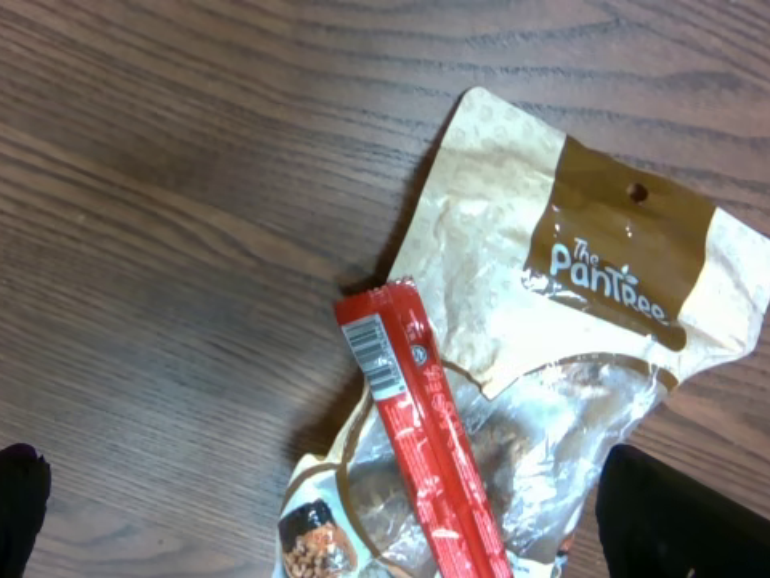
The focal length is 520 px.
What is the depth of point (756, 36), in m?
0.190
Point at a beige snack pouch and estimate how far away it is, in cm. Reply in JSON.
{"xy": [597, 281], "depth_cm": 19.2}
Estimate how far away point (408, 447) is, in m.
0.204
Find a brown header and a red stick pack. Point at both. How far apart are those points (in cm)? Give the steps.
Brown header: pixel (620, 235), depth ≈ 19.4 cm
Red stick pack: pixel (384, 321), depth ≈ 20.2 cm
Offset across the image ≈ 9.3 cm
Depth offset = 20.2 - 19.4 = 0.8 cm
Straight-line distance = sqrt(offset across the image^2 + depth offset^2) = sqrt(9.3^2 + 0.8^2) = 9.3 cm
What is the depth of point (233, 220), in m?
0.210
